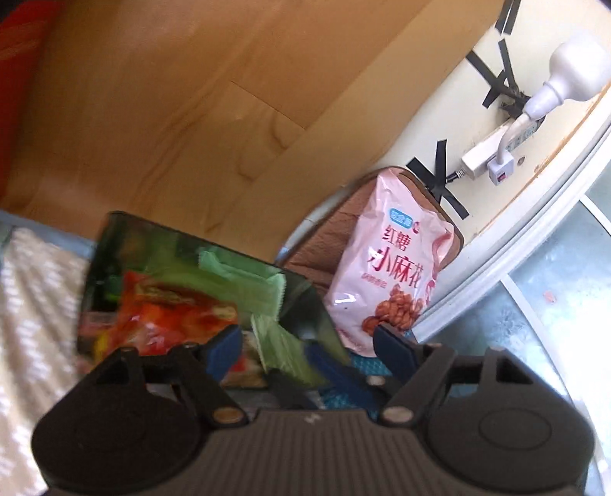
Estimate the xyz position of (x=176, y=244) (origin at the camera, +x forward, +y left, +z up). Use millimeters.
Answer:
(210, 102, 4)

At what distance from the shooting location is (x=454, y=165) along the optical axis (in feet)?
1.243

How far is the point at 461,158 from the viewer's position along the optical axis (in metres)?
0.371

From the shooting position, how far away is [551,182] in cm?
44.7

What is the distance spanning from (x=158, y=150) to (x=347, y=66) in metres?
0.188

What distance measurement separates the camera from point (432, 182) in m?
0.390

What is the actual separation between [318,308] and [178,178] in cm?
19.2

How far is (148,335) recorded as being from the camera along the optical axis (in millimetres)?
147

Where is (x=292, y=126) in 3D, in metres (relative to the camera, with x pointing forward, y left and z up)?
(0.252, 0.013, 0.114)

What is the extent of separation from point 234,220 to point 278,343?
170 millimetres

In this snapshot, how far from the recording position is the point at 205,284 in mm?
215

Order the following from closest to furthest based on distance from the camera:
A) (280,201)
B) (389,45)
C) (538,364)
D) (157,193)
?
1. (389,45)
2. (157,193)
3. (280,201)
4. (538,364)

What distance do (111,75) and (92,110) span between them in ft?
0.116

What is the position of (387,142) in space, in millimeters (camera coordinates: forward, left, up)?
(287, -88, 115)

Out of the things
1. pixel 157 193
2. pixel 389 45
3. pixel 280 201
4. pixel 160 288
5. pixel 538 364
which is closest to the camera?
pixel 160 288

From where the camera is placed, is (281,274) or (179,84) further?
(281,274)

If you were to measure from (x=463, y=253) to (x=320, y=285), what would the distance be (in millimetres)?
362

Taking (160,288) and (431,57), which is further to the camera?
(431,57)

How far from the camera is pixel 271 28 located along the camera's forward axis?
0.587 ft

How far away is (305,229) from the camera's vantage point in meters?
0.381

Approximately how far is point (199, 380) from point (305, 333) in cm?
20.1

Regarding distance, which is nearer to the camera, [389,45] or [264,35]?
[264,35]

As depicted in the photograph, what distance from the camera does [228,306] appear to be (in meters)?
0.211
